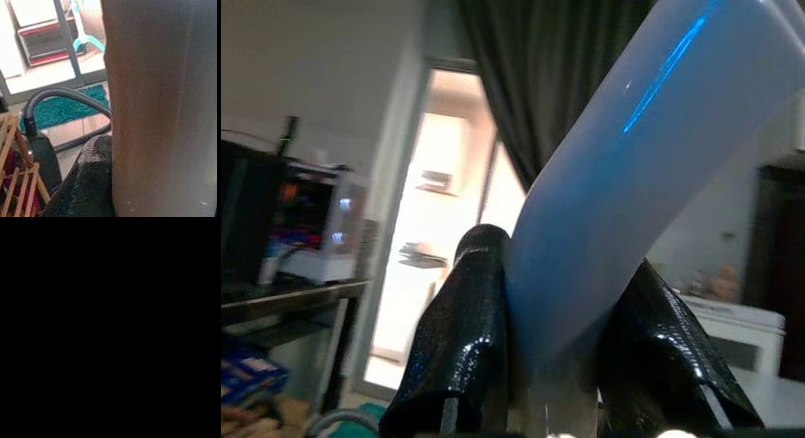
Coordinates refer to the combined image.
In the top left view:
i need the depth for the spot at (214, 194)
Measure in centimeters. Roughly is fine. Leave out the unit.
6

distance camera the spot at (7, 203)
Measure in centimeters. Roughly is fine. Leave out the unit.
89

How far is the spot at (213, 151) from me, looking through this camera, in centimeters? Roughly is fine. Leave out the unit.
5

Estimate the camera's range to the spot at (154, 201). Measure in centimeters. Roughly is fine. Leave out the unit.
6

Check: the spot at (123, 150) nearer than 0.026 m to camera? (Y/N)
N.

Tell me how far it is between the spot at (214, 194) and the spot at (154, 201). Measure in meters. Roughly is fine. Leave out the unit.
0.01

